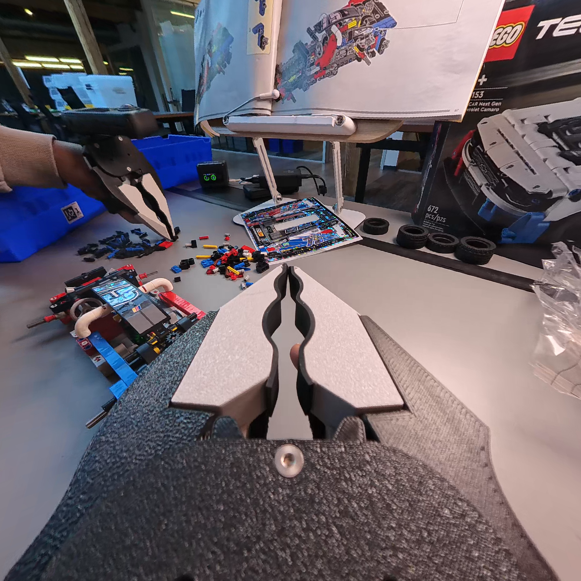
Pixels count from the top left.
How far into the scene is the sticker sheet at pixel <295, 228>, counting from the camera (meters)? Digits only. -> 0.429
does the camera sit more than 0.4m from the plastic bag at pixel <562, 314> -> No.
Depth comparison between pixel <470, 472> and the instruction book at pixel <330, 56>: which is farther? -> instruction book at pixel <330, 56>
